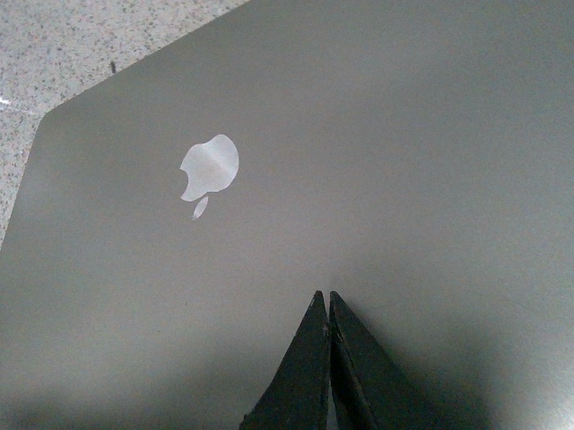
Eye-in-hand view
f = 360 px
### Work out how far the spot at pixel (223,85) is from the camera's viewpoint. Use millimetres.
142 mm

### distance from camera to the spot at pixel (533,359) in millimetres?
76 mm

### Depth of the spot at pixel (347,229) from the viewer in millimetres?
102 mm

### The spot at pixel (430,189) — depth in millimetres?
93 mm

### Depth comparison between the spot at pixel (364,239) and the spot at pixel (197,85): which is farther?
The spot at pixel (197,85)

